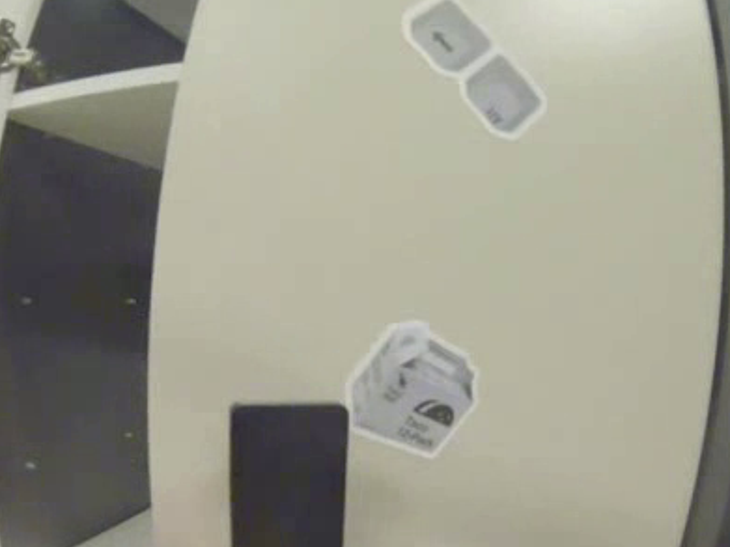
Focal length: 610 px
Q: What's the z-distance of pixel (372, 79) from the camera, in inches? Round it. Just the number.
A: 10
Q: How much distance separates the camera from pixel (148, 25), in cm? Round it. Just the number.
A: 54
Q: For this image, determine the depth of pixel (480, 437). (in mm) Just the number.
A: 240
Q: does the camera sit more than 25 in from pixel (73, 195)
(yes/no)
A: no
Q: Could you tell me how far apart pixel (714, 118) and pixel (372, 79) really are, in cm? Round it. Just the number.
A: 17
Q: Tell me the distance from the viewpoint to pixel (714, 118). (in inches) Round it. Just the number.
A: 10
